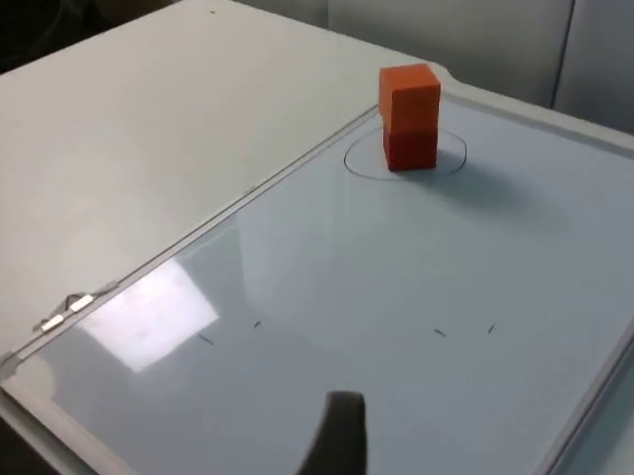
Input: What's the camera's distance to the orange cube at x=408, y=92?
[a] 244 centimeters
[b] 65 centimeters
[c] 126 centimeters
Output: [b] 65 centimeters
Input: Can you tell if the point at x=584, y=51 is closer to the camera than the red cube at x=411, y=146?
[a] No
[b] Yes
Output: [a] No
Input: Please tell me the depth of the point at x=494, y=201 as seen from the camera.
[a] 121 centimeters
[b] 37 centimeters
[c] 20 centimeters
[d] 67 centimeters
Output: [d] 67 centimeters
